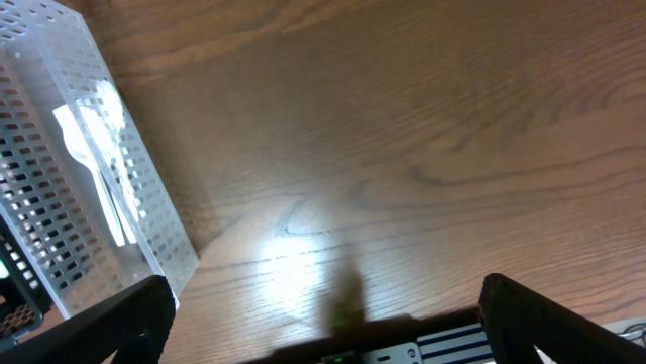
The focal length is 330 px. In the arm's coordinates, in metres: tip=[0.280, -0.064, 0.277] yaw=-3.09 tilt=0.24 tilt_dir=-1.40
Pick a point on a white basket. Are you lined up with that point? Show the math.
White basket: pixel (55, 75)
Spot straight below the gripper: (328, 163)
Gap right in the picture ~ -0.239 m
Gap up in the picture ~ 0.088 m
Picture right, in the arm's axes = (cos(yaw), sin(yaw)) = (cos(-3.09), sin(-3.09)) = (-0.999, -0.052)
Picture up, in the arm's axes = (-sin(yaw), cos(yaw)) = (0.052, -0.999)
Move = gap right * picture right + gap up * picture up = -0.239 * (-0.999, -0.052) + 0.088 * (0.052, -0.999) = (0.243, -0.075) m
Goal = tip + move = (0.280, -0.064) + (0.243, -0.075) = (0.523, -0.139) m
Distance to move = sqrt(0.243**2 + (-0.075)**2) = 0.254 m
Lined up (within 0.02 m)? 0.254 >= 0.02, so no
